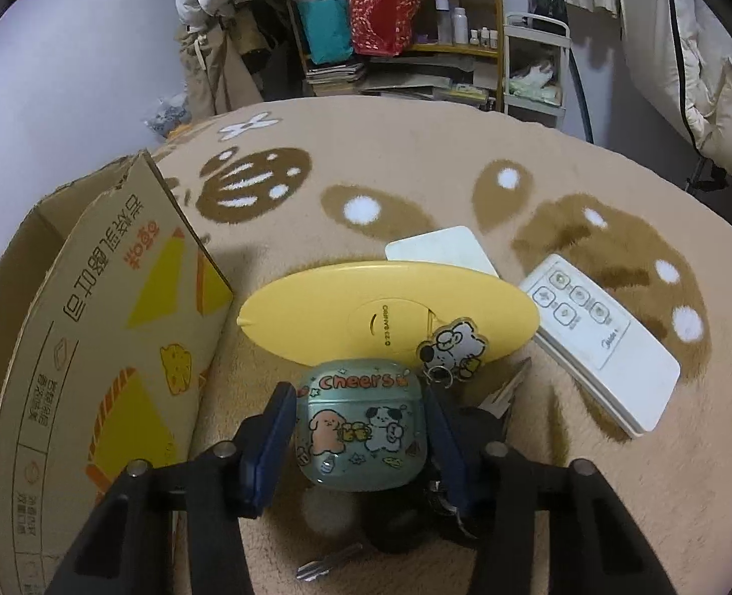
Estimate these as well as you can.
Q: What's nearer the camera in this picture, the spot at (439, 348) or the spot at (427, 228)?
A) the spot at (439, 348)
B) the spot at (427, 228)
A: A) the spot at (439, 348)
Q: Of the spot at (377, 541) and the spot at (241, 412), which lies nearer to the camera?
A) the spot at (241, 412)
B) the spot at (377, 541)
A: B) the spot at (377, 541)
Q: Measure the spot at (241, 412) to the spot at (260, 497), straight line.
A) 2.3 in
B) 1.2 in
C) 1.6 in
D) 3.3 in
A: D) 3.3 in
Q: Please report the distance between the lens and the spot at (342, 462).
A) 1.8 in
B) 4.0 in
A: B) 4.0 in
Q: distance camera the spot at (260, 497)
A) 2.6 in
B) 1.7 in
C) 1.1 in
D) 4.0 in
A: A) 2.6 in
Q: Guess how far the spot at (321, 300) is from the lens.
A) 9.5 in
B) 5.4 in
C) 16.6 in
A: B) 5.4 in
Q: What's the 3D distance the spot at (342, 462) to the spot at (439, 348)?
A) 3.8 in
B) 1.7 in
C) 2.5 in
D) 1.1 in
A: C) 2.5 in
